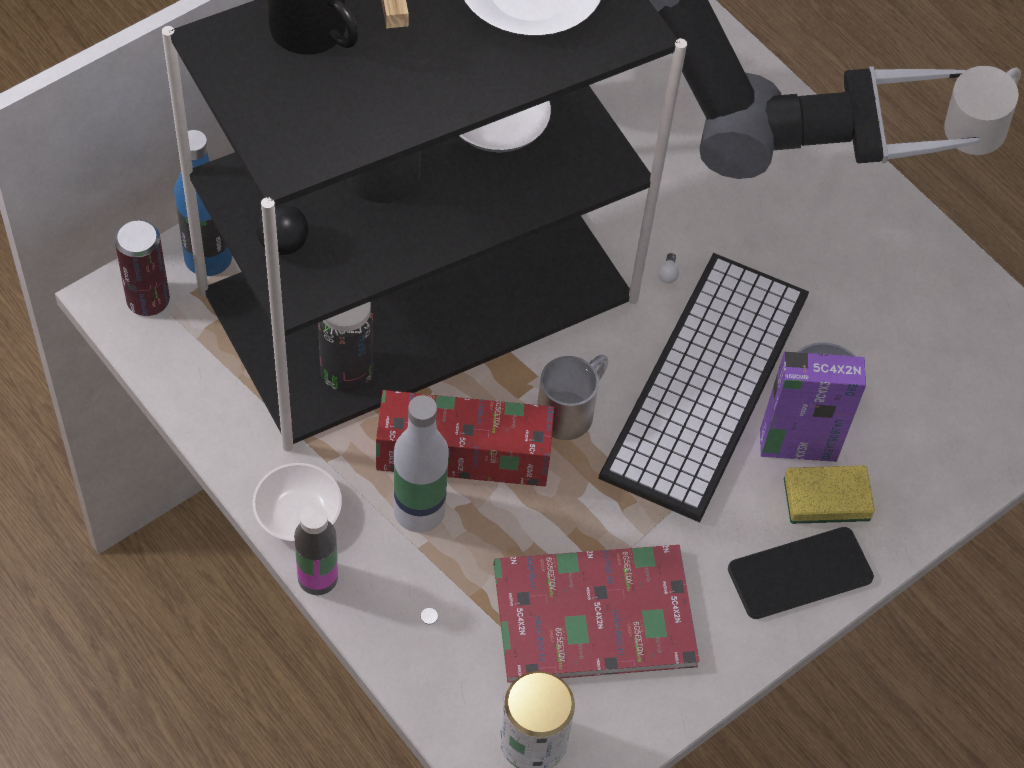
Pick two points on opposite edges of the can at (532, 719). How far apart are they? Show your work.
Actual span ≈ 7.2 cm
Edge pixels: (503, 715), (571, 725)
Apparent span = √((571 − 503)² + (725 − 715)²) = 69 px
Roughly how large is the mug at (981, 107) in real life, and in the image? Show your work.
Actual span ≈ 10.6 cm
Edge pixels: (970, 153), (992, 67)
Apparent span = √((992 − 970)² + (153 − 67)²) = 89 px
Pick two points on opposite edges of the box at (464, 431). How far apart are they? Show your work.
Actual span ≈ 9.4 cm
Edge pixels: (460, 477), (467, 398)
Apparent span = √((467 − 460)² + (477 − 398)²) = 79 px
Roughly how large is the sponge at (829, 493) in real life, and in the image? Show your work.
Actual span ≈ 10.0 cm
Edge pixels: (786, 495), (871, 493)
Apparent span = √((871 − 786)² + (495 − 493)²) = 85 px
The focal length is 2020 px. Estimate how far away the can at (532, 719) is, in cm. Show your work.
Depth = focal length × actual span / apparent span = 2020 × 7.2 / 69 = 210.8 cm
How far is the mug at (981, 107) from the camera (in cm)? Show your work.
Depth = focal length × actual span / apparent span = 2020 × 10.6 / 89 = 240.6 cm
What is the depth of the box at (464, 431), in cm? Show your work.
Depth = focal length × actual span / apparent span = 2020 × 9.4 / 79 = 240.4 cm
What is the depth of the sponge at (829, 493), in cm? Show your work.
Depth = focal length × actual span / apparent span = 2020 × 10.0 / 85 = 237.6 cm
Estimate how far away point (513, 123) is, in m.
2.336
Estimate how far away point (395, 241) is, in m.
2.245
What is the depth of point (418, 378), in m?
2.428
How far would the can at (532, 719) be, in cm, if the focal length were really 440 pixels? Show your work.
Depth = focal length × actual span / apparent span = 440 × 7.2 / 69 = 45.9 cm
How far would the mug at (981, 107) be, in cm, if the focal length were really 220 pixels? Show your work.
Depth = focal length × actual span / apparent span = 220 × 10.6 / 89 = 26.2 cm
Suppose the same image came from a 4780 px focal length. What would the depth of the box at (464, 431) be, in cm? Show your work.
Depth = focal length × actual span / apparent span = 4780 × 9.4 / 79 = 568.8 cm
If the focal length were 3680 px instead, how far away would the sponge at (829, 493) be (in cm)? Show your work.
Depth = focal length × actual span / apparent span = 3680 × 10.0 / 85 = 432.9 cm
